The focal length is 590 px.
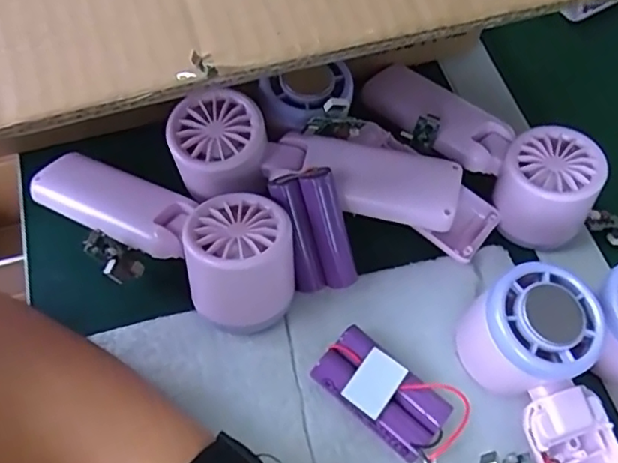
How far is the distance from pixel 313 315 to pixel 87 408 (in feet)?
0.42

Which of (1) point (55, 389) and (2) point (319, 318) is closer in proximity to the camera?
(1) point (55, 389)

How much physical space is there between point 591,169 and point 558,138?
26 millimetres

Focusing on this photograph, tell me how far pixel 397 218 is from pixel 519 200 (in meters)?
0.07

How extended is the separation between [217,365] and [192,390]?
1.7cm

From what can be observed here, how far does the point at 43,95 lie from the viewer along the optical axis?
0.655 feet

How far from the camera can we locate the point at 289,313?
0.32 m

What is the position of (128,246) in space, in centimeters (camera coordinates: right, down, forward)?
(-9.9, 0.8, 32.2)

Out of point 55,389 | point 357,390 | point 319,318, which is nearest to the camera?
point 55,389

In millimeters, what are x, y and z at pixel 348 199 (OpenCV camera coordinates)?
(22, -18, 329)

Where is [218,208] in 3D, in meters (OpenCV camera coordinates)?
(-0.048, -0.012, 0.309)

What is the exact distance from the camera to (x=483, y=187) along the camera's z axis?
1.219 ft

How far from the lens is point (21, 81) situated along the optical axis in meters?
0.20

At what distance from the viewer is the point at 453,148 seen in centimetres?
36.7

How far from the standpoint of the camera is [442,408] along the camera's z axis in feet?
0.96

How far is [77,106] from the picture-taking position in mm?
201

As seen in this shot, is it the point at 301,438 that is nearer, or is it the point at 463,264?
the point at 301,438

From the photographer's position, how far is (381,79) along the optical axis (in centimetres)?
41.3

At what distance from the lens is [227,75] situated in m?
0.21

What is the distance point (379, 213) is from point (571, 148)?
0.383 ft

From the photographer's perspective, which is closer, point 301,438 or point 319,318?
point 301,438

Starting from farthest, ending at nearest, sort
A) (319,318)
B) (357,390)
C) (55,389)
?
(319,318) → (357,390) → (55,389)

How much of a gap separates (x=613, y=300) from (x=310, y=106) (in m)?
0.19
